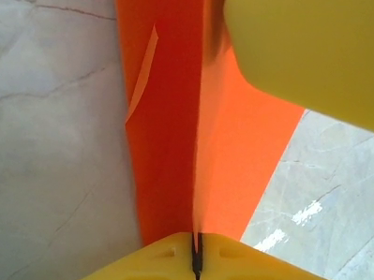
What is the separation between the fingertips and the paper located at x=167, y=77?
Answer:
Approximately 4.6 centimetres
